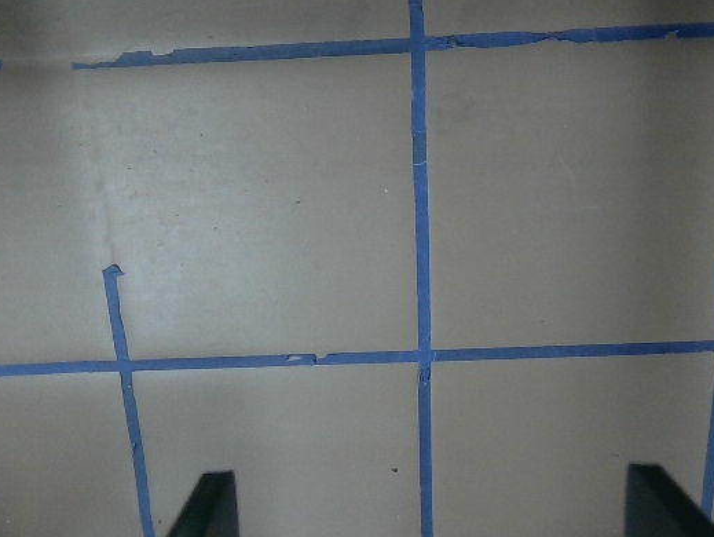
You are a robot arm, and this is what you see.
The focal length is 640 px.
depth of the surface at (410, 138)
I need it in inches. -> Approximately 18.3 in.
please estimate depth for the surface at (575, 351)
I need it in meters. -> Approximately 0.504 m.
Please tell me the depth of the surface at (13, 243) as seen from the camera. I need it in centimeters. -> Approximately 50.7 cm.
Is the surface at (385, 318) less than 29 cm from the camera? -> No.
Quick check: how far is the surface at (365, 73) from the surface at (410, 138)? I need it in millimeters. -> Approximately 57 mm.
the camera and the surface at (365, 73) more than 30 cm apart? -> Yes.
